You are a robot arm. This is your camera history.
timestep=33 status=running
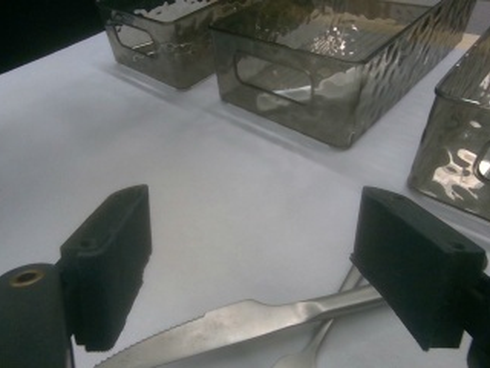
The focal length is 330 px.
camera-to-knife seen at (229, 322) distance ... 17 cm
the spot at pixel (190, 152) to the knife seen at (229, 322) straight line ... 17 cm
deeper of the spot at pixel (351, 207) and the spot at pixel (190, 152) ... The spot at pixel (190, 152)
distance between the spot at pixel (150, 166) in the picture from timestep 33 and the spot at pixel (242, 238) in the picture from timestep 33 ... 11 cm
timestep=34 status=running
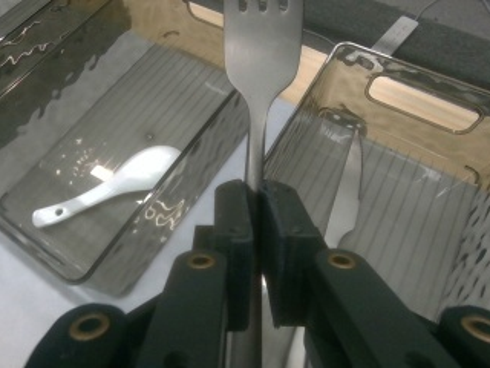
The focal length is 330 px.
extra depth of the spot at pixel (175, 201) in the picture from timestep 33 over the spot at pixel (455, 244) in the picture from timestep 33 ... 18 cm
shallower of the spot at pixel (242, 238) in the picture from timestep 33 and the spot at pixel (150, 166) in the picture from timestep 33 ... The spot at pixel (242, 238) in the picture from timestep 33
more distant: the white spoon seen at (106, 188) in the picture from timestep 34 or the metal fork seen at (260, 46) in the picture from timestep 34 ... The white spoon
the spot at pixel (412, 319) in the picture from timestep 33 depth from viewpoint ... 8 cm
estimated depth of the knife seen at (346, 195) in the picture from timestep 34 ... 28 cm
